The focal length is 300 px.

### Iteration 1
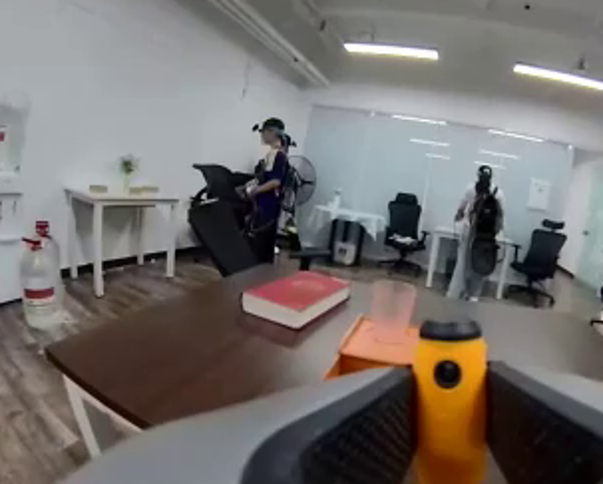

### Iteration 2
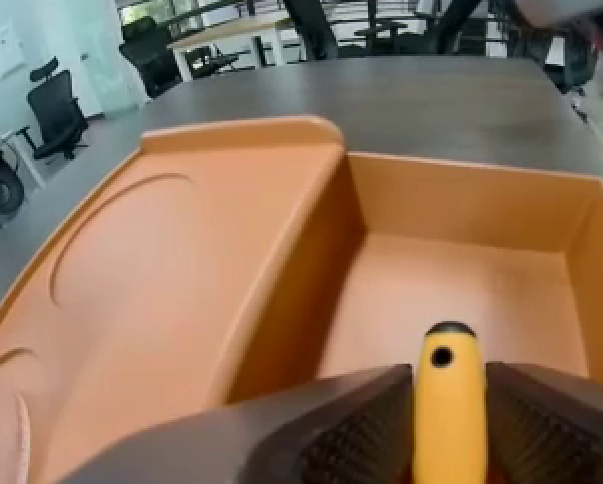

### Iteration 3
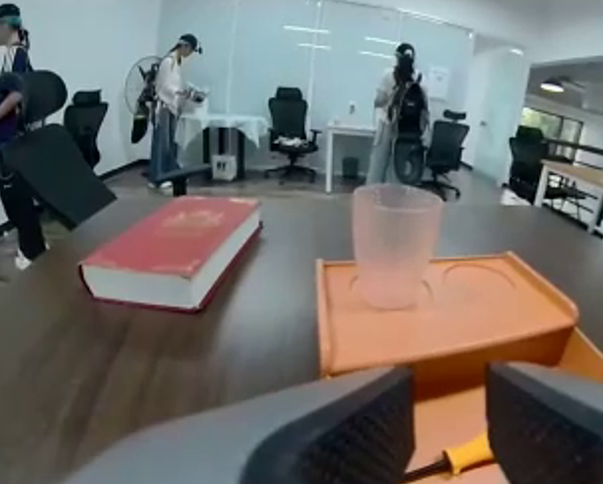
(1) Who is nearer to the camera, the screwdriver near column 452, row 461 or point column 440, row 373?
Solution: The screwdriver near column 452, row 461.
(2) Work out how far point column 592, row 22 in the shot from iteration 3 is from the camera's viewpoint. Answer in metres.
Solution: 1.80 m.
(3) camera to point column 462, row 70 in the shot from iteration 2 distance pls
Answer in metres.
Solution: 0.37 m.
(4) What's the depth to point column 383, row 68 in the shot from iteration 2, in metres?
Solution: 0.44 m.
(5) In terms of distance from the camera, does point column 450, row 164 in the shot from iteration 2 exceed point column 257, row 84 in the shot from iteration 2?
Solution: Nope.
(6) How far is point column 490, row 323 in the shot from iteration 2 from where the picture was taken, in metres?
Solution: 0.12 m.
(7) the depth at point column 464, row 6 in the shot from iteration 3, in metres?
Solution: 2.90 m.
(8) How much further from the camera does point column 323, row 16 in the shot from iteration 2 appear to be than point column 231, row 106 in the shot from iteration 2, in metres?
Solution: 0.99 m.
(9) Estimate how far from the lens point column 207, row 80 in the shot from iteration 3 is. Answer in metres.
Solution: 3.72 m.
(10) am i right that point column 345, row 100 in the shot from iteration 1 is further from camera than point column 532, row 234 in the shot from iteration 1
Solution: Yep.
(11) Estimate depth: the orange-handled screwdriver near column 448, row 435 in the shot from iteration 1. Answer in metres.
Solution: 0.09 m.
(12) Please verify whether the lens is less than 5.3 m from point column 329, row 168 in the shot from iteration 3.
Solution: Yep.
